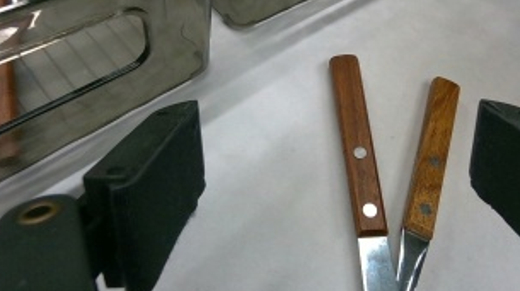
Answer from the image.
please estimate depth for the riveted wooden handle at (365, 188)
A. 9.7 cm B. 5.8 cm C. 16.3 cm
C
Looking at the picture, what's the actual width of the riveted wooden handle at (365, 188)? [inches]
0.5 in
